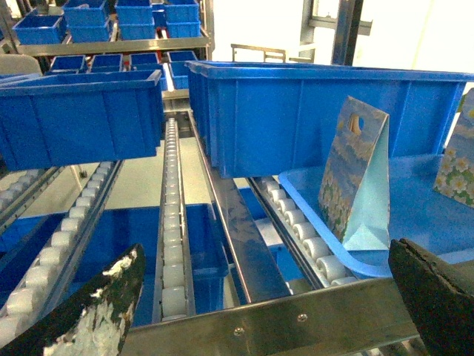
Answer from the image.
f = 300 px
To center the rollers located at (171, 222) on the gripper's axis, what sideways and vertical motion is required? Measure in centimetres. left by 11.1 cm, then down by 19.0 cm
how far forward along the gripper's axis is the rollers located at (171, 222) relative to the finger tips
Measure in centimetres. 26.1 cm
